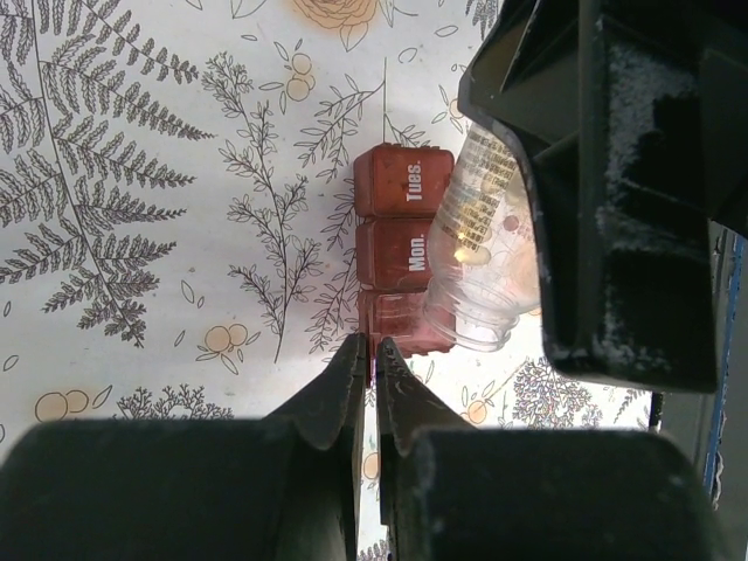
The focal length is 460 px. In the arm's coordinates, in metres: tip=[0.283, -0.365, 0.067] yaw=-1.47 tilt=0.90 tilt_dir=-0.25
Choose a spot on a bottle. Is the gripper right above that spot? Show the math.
Bottle: at (484, 285)
Spot straight below the gripper: (322, 323)
Offset right in the image: about 0.031 m
Offset up in the image: about 0.020 m
Image right, in the arm's axes = (cos(yaw), sin(yaw)) = (cos(-1.47), sin(-1.47)) = (0.101, -0.995)
Image up, in the arm's axes = (-sin(yaw), cos(yaw)) = (0.995, 0.101)
Move = offset right * image right + offset up * image up = 0.031 * (0.101, -0.995) + 0.020 * (0.995, 0.101) = (0.023, -0.029) m
Target = tip + move = (0.283, -0.365) + (0.023, -0.029) = (0.306, -0.394) m
Length of the move = sqrt(0.023^2 + (-0.029)^2) = 0.037 m
Lined up (within 0.02 m)? 0.037 >= 0.02, so no
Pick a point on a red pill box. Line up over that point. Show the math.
Red pill box: at (399, 181)
Spot straight below the gripper: (322, 323)
Offset right in the image: about 0.021 m
Offset up in the image: about 0.057 m
Image right, in the arm's axes = (cos(yaw), sin(yaw)) = (cos(-1.47), sin(-1.47)) = (0.101, -0.995)
Image up, in the arm's axes = (-sin(yaw), cos(yaw)) = (0.995, 0.101)
Move = offset right * image right + offset up * image up = 0.021 * (0.101, -0.995) + 0.057 * (0.995, 0.101) = (0.059, -0.015) m
Target = tip + move = (0.283, -0.365) + (0.059, -0.015) = (0.342, -0.380) m
Length of the move = sqrt(0.059^2 + (-0.015)^2) = 0.061 m
Lined up already (within 0.02 m)? 0.061 >= 0.02, so no
